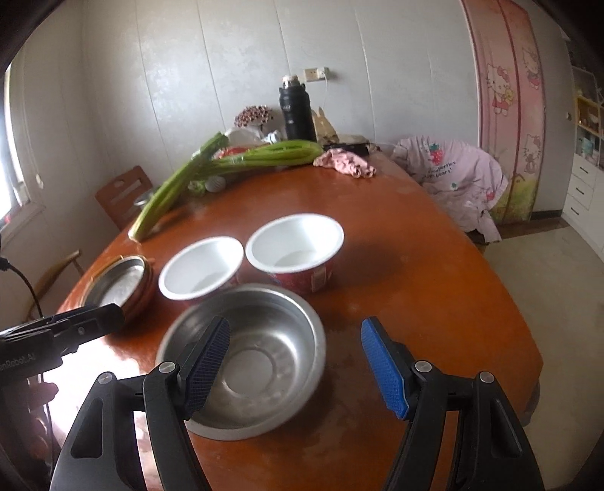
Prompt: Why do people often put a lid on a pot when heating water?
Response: To make it boil faster

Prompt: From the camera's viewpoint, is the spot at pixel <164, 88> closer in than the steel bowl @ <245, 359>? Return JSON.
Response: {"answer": false}

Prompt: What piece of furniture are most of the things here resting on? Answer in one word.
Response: Table

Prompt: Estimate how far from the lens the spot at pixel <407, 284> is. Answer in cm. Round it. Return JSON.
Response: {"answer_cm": 24}

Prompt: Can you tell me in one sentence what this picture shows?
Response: A robot gripper with blue pads reaches over a reddish-brown wooden table with metal bowls, two white-lined tubs, long green vegetables and a dark bottle, in a room with pale walls.

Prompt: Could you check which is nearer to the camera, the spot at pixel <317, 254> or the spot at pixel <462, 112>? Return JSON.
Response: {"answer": "spot at pixel <317, 254>"}

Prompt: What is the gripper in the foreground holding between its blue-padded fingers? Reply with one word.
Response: Nothing

